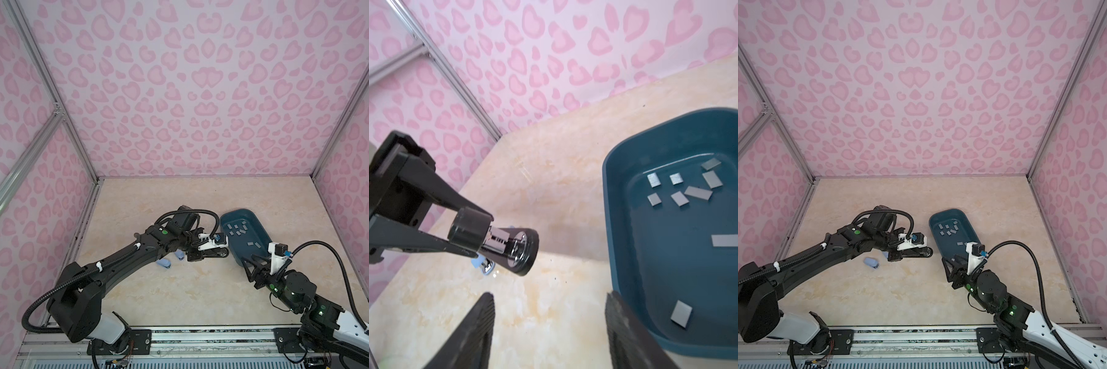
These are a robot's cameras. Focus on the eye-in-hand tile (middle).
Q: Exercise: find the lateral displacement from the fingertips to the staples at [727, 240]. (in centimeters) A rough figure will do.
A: Just about 18 cm right.
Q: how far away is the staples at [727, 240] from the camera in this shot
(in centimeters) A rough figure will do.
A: Somewhere near 21 cm.
